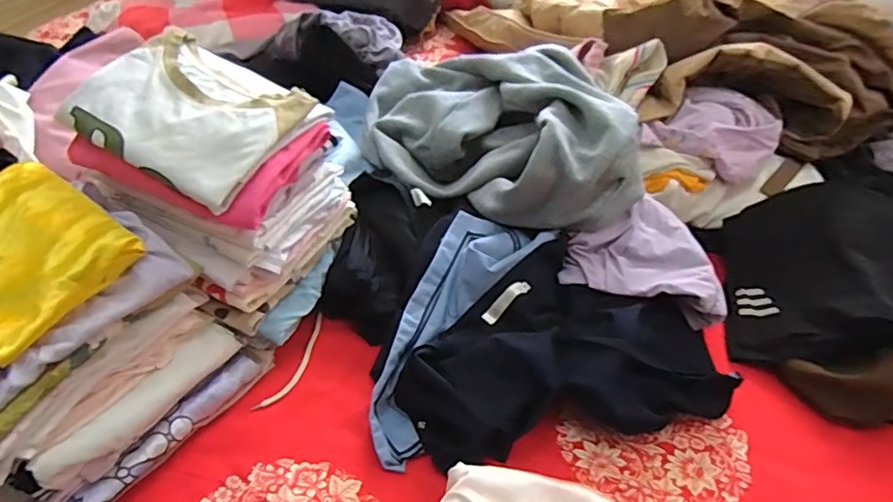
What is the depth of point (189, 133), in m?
0.56
